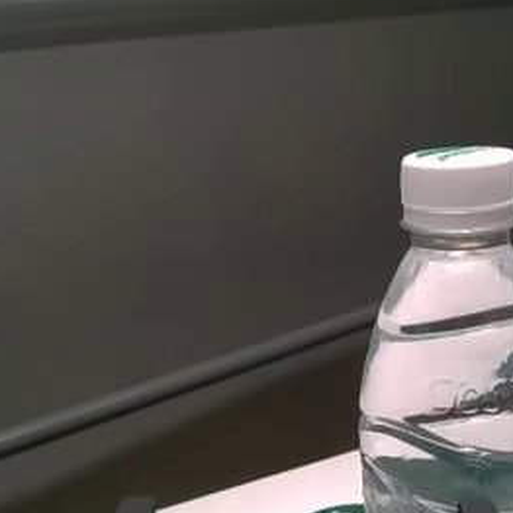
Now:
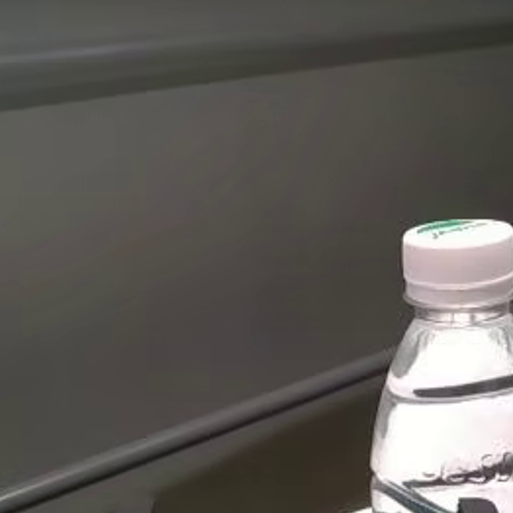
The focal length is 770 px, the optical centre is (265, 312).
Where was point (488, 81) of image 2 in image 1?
[461, 46]
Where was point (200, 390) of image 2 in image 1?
[170, 348]
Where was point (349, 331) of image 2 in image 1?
[318, 293]
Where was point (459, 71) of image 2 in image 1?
[433, 35]
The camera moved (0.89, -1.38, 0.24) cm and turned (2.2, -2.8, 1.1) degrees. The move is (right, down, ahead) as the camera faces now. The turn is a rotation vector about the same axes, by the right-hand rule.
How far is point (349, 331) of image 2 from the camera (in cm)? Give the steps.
Match in image 1: (318, 293)
Lens distortion: small
Corrected for the turn = (318, 293) rotated by (-2.2, 2.8, -1.1) degrees = (356, 321)
Parallax in y = 321 - 331 = -10 px
Pixels from centre = 321 - 312 = 9 px
Depth = (focal length * move down - pixels from centre * move ahead) / parallax = (770 * (-1.38) - 9 * 0.24) / (-10) = (-1062.6 - 2.16) / (-10) = -1064.76 / (-10) = 106.5 cm
